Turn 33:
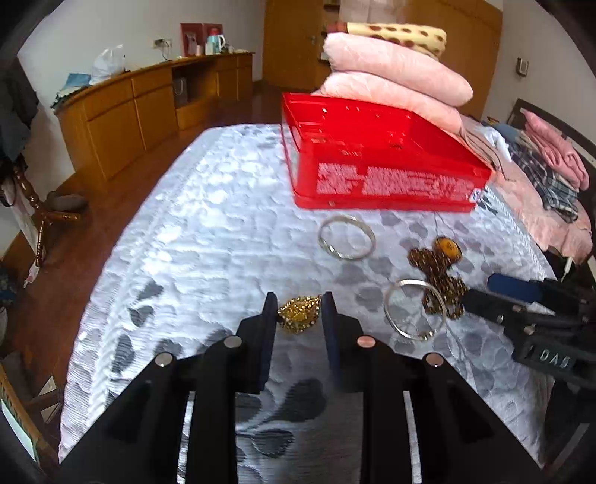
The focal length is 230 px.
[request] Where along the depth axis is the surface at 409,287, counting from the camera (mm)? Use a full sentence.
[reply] The z-distance from the camera to the surface at 409,287 is 163 mm.
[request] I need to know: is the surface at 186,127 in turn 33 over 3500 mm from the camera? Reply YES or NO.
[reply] NO.
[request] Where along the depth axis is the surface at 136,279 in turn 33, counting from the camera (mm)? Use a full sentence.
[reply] Measured from the camera, the surface at 136,279 in turn 33 is 145 mm away.
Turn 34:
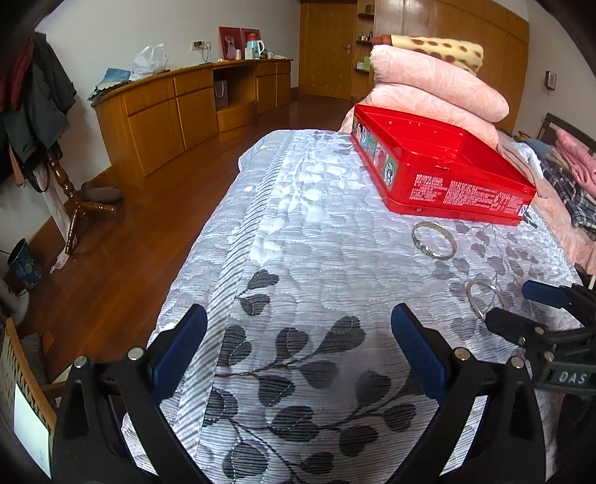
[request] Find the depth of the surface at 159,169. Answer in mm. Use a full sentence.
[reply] The distance between the lens and the surface at 159,169 is 1266 mm.
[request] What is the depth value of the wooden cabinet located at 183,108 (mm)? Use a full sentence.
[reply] Relative to the camera, the wooden cabinet located at 183,108 sits at a depth of 1181 mm.
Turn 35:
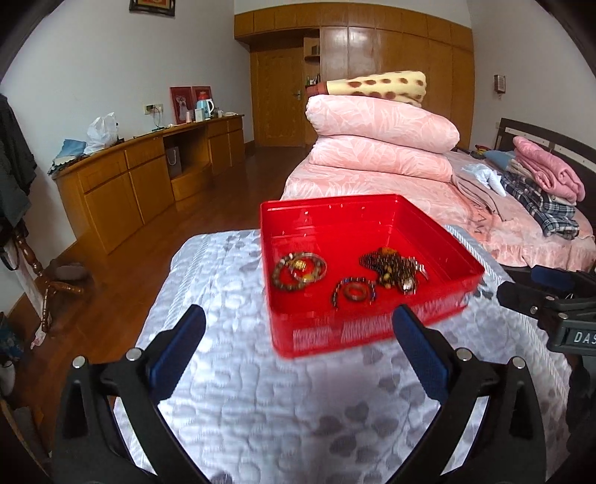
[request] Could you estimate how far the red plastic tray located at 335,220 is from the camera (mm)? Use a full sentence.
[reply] Seen from the camera, the red plastic tray located at 335,220 lies at a depth of 389 mm.
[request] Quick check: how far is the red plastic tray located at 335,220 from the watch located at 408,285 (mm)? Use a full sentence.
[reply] Taking depth into account, the red plastic tray located at 335,220 and the watch located at 408,285 are 172 mm apart.
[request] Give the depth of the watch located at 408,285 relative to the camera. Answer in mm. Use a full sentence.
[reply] The picture puts the watch located at 408,285 at a depth of 268 mm.
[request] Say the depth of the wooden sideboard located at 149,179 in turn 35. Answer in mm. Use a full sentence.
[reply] The z-distance from the camera to the wooden sideboard located at 149,179 in turn 35 is 1323 mm.
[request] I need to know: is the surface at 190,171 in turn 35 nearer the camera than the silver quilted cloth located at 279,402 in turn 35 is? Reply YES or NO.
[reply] NO.
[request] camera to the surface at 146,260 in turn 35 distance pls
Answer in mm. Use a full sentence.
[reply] The surface at 146,260 in turn 35 lies at roughly 1101 mm from the camera.
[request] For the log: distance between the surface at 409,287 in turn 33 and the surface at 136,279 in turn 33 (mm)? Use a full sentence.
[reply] From the surface at 409,287 in turn 33 to the surface at 136,279 in turn 33 it is 214 mm.
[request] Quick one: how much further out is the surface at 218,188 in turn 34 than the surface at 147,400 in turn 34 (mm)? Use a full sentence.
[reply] The extra depth of the surface at 218,188 in turn 34 over the surface at 147,400 in turn 34 is 1096 mm.
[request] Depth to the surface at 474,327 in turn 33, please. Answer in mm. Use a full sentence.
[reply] The range from the camera to the surface at 474,327 in turn 33 is 138 mm.
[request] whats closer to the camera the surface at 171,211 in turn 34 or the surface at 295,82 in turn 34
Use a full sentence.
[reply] Looking at the surface at 171,211 in turn 34 and the surface at 295,82 in turn 34, the camera sits closer to the surface at 171,211 in turn 34.
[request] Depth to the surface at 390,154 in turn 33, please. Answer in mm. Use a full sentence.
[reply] The picture puts the surface at 390,154 in turn 33 at a depth of 175 mm.
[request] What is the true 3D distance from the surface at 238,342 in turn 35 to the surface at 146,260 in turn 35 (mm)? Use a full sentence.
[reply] The distance separating the surface at 238,342 in turn 35 and the surface at 146,260 in turn 35 is roughly 1197 mm.
